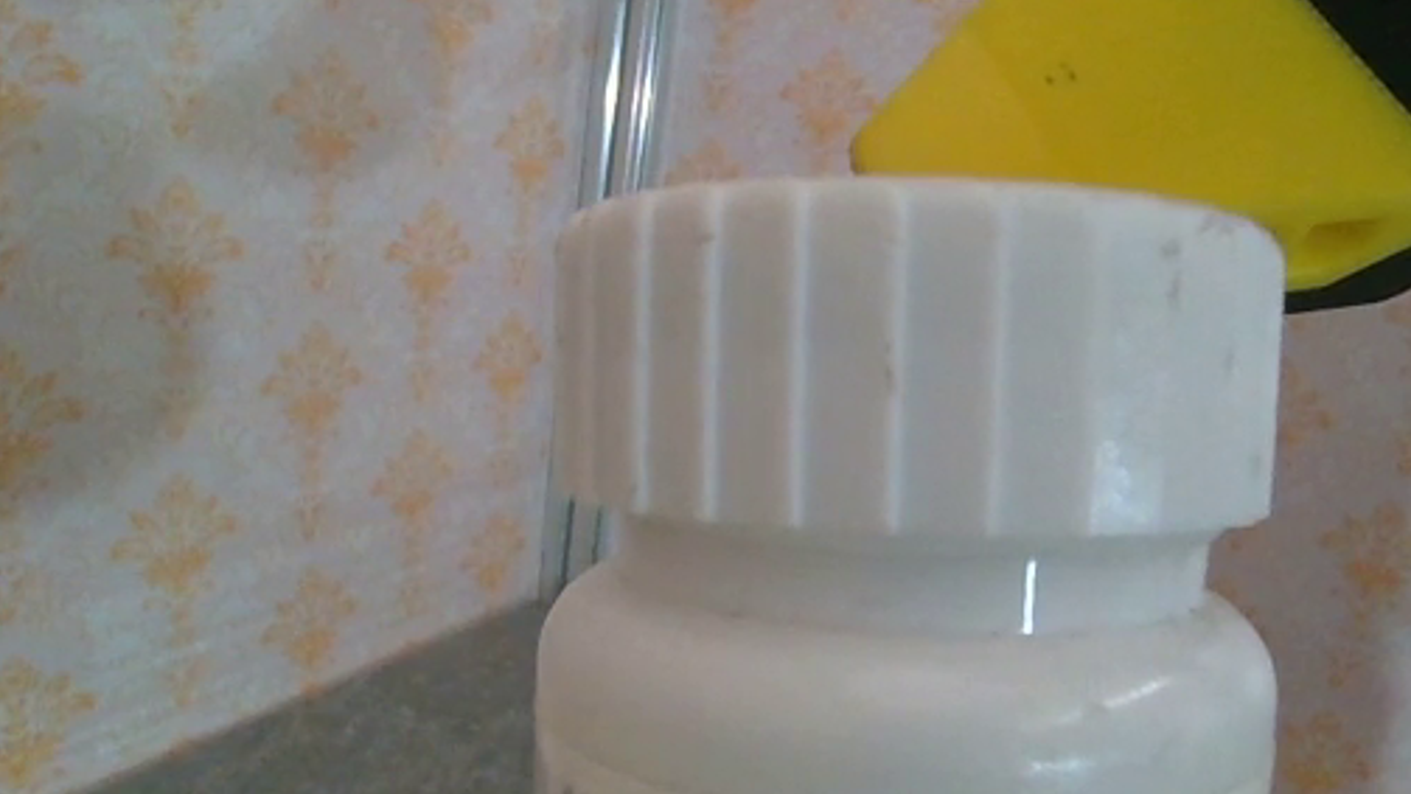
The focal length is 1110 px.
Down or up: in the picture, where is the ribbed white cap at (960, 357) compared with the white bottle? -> up
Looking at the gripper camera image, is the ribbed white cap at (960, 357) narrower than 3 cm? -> yep
